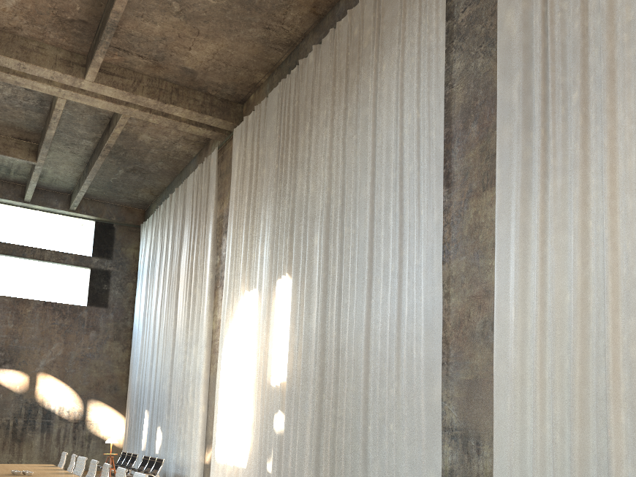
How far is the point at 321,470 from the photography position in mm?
9671

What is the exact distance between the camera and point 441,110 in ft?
28.7

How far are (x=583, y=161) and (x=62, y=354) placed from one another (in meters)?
19.4

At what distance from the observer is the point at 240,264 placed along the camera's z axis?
14.2m

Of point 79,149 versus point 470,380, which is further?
point 79,149

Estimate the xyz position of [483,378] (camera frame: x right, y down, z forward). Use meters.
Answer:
(1.91, 1.60, 7.23)

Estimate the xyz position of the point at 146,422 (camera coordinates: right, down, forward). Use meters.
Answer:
(-5.15, 5.49, 18.72)

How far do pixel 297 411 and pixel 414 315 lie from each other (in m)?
3.44

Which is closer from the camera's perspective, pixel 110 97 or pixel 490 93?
pixel 490 93

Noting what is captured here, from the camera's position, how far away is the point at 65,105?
658 inches

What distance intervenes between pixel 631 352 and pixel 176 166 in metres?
16.4

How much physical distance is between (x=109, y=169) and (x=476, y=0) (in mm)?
14439

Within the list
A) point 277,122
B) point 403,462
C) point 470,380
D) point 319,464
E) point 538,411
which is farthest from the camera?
point 277,122

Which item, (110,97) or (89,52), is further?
(110,97)

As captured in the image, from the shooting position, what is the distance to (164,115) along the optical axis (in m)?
15.9

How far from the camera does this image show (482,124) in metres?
8.21

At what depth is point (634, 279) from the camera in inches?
224

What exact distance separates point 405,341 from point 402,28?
4.67m

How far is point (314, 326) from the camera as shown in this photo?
10650mm

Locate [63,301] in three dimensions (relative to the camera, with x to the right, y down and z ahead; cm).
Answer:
(-1913, 472, 4822)

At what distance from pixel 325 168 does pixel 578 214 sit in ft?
18.7

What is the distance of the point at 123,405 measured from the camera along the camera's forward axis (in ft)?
72.3

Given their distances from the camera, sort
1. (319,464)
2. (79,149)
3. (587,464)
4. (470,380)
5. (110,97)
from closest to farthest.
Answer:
(587,464) < (470,380) < (319,464) < (110,97) < (79,149)
